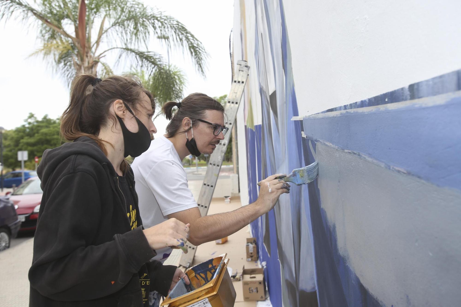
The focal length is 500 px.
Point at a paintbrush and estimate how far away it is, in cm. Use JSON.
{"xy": [301, 174], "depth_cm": 137.7}
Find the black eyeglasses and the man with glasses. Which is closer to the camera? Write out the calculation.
Black eyeglasses: at (216, 127), depth ≈ 193.6 cm
Man with glasses: at (172, 176), depth ≈ 163.4 cm
Compare the depths: 163.4 < 193.6
Closer to the camera: man with glasses
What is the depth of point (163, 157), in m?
1.679
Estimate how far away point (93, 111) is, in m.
1.424
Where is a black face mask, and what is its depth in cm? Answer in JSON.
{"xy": [135, 138], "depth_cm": 145.9}
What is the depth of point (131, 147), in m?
1.467
